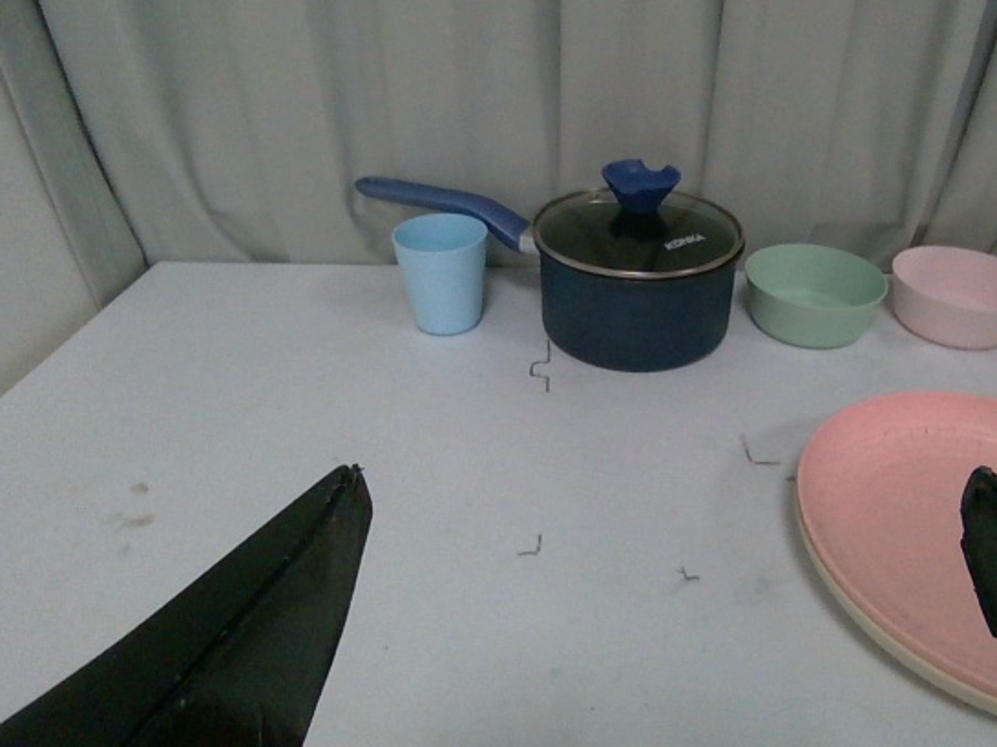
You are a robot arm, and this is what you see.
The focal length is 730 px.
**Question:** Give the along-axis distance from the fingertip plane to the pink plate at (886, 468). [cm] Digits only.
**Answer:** 27.3

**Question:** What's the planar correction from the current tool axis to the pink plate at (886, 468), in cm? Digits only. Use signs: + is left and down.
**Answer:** [-18.3, 24.2]

